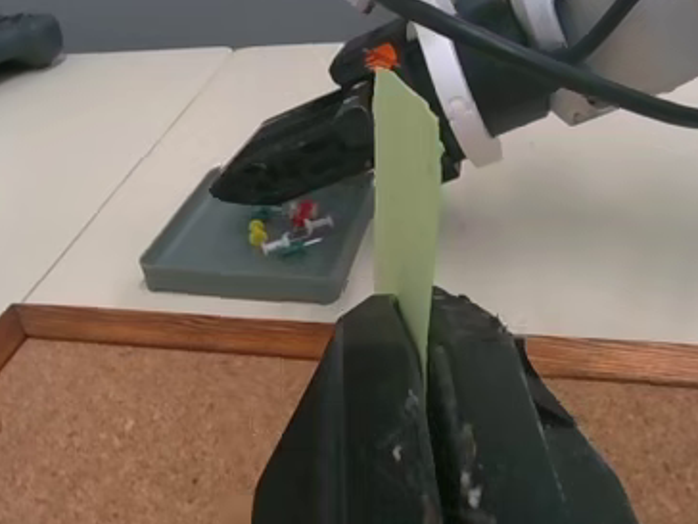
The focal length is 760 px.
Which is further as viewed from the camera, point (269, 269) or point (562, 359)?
point (269, 269)

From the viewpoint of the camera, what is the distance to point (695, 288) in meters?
0.29

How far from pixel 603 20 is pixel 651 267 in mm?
106

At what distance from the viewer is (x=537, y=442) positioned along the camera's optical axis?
0.07m

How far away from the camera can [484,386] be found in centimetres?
7.1

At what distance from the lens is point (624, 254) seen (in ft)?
1.01

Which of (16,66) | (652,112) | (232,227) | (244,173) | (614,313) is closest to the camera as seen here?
(652,112)

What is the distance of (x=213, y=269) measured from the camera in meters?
0.32

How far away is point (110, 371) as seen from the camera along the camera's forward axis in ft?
0.90

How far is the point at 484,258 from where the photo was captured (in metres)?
0.32

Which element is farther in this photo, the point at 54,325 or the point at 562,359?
the point at 54,325

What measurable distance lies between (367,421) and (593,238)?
0.28 metres

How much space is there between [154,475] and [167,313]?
0.08 m

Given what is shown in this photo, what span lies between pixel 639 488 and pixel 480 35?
13.6cm

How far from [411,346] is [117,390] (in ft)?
0.69

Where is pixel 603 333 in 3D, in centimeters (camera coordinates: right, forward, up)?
(9.0, 26.9, -2.5)

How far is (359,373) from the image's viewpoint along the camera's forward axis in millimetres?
73

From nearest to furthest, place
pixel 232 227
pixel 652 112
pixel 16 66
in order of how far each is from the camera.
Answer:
pixel 652 112 < pixel 232 227 < pixel 16 66

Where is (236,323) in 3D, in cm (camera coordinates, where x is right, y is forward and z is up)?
(-4.1, 28.3, -2.3)

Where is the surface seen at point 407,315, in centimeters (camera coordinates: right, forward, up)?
(0.7, 8.9, -0.6)

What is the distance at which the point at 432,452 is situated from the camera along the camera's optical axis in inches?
2.59

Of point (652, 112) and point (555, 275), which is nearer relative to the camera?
point (652, 112)

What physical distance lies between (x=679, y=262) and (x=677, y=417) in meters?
0.10
